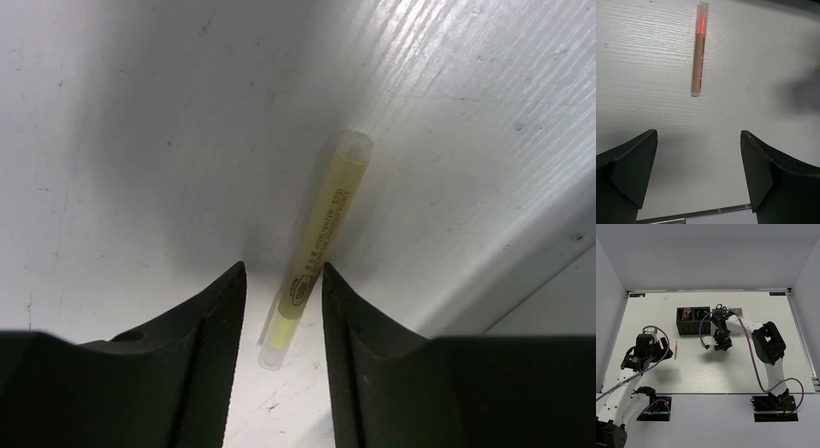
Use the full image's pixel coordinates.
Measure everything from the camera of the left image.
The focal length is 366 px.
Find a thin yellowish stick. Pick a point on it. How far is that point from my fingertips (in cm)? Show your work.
Where the fingertips would meet: pixel (282, 270), depth ≈ 14.9 cm
Thin yellowish stick: pixel (316, 246), depth ≈ 13.2 cm
Ahead = object depth - fingertip depth = 13.2 - 14.9 = -1.7 cm
Right of the fingertips ≈ 1.3 cm
Down from the fingertips ≈ -1.0 cm
Total distance = sqrt(ahead^2 + right^2 + down^2) = sqrt((-1.7)^2 + 1.3^2 + (-1.0)^2) = 2.4 cm
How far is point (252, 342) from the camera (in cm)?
18.0
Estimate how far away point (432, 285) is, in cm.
14.9
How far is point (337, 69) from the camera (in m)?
0.103
